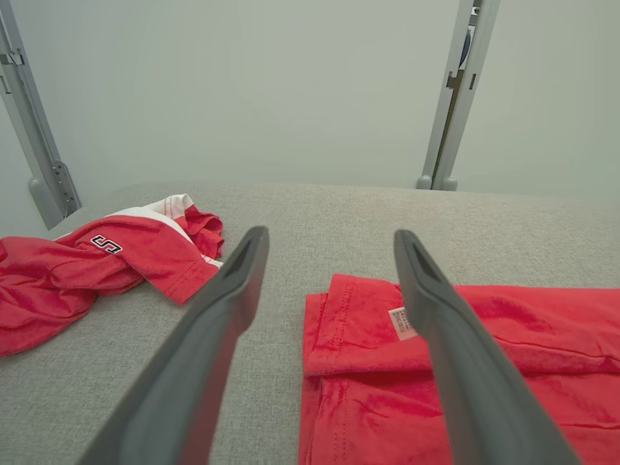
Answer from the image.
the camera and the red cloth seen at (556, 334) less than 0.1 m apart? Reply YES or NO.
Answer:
NO
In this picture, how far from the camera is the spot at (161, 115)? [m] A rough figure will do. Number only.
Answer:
0.77
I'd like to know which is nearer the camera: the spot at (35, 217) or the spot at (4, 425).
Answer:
spot at (4, 425)
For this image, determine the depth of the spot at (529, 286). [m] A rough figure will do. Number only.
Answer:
0.29
